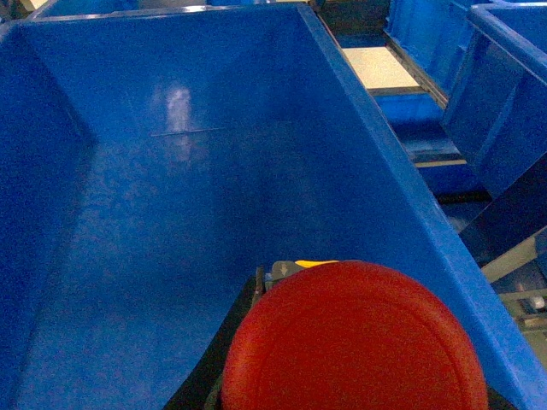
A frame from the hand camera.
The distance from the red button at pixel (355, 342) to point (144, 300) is 335 millimetres.
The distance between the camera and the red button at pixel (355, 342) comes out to 60 millimetres.
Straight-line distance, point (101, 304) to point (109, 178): 191 millimetres.
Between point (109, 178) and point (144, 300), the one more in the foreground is point (144, 300).
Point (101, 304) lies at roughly 347 millimetres from the camera.
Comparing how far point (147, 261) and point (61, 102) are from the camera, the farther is point (61, 102).
